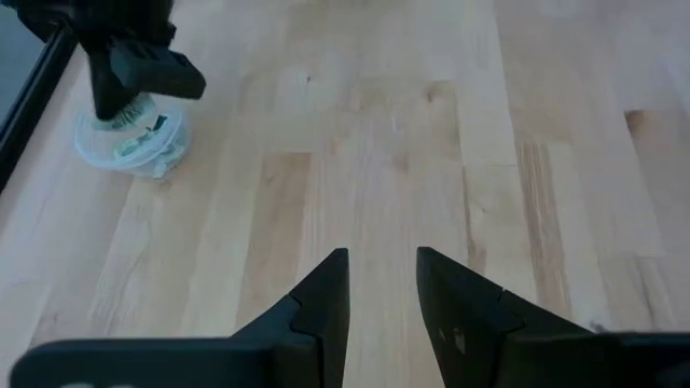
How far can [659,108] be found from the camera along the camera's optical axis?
11.91 inches

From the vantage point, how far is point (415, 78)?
357mm

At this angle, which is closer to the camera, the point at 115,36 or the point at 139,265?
the point at 115,36

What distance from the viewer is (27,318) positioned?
0.32 meters

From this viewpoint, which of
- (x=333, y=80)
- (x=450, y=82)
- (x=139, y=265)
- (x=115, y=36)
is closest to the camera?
(x=115, y=36)

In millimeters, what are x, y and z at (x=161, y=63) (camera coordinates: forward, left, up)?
(238, 129, 93)

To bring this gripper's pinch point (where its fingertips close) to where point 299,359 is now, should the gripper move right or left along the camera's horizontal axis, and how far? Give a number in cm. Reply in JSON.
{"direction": "left", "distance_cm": 1.6}

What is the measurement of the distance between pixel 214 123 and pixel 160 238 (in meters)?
0.13

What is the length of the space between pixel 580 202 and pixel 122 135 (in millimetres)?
439

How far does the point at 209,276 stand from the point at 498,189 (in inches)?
10.27

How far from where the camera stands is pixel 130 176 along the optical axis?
364 mm

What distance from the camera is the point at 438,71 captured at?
0.36 meters

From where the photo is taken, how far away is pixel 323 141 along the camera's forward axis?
1.126 feet

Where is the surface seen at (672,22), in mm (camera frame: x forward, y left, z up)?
(336, -314, 170)

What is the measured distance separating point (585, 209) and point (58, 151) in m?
0.54

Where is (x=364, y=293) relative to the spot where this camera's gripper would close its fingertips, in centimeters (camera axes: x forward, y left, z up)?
(16.9, -0.3, -5.7)

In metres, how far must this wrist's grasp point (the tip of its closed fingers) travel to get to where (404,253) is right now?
0.18

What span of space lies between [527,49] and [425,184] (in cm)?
18.4

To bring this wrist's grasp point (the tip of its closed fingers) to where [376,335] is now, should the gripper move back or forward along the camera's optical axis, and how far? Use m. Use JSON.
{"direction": "forward", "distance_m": 0.155}

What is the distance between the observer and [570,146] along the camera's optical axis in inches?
11.86

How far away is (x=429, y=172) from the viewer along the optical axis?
0.31m

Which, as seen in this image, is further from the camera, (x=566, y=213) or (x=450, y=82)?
(x=450, y=82)

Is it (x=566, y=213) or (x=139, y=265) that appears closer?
(x=566, y=213)

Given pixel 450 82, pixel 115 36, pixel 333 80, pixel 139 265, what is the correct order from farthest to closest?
1. pixel 333 80
2. pixel 450 82
3. pixel 139 265
4. pixel 115 36

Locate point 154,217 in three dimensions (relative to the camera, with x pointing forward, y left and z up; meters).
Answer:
(0.339, 0.189, -0.019)

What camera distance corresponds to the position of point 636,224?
267mm

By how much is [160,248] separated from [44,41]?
1.329 ft
